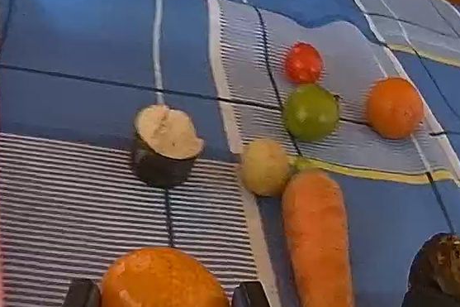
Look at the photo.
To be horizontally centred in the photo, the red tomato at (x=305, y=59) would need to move left.
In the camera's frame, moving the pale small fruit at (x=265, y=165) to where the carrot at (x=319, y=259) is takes 0.016 meters right, 0.039 meters down and 0.037 meters back.
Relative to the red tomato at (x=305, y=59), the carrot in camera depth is closer.
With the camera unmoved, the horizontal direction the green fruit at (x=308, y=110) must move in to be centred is left.
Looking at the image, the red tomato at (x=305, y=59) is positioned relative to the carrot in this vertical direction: up.
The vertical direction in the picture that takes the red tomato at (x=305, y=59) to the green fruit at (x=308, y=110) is down.
